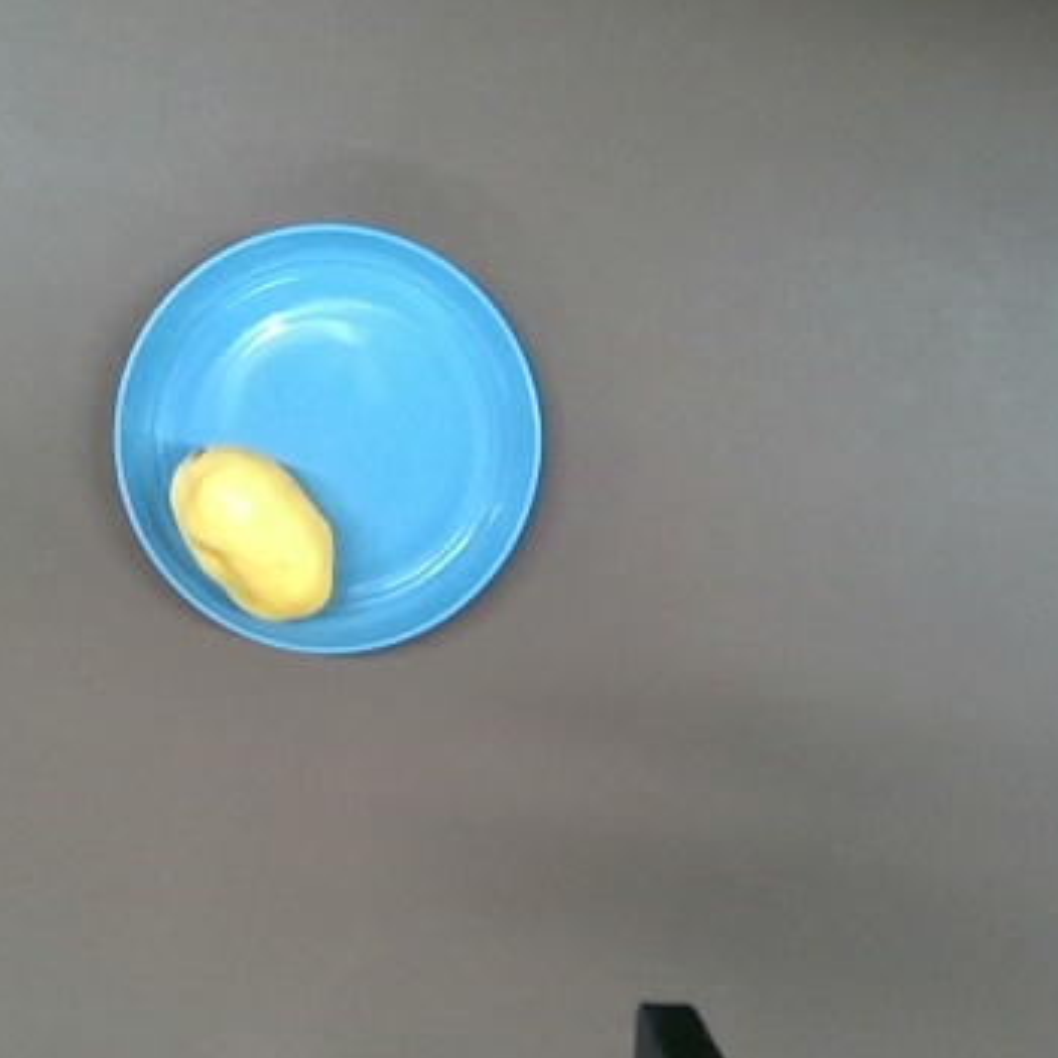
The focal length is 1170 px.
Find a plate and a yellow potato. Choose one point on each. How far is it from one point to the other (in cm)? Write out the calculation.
Plate: pixel (343, 355), depth ≈ 55.7 cm
Yellow potato: pixel (255, 530), depth ≈ 51.7 cm
Difference in the image plane ≈ 9.4 cm
Depth difference = 55.7 − 51.7 = 4.0 cm
Straight-line distance = √(difference in the image plane² + depth difference²) = √(9.4² + 4.0²) = 10.2 cm
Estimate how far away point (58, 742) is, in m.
0.60
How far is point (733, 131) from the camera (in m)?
0.54
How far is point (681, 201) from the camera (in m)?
0.55
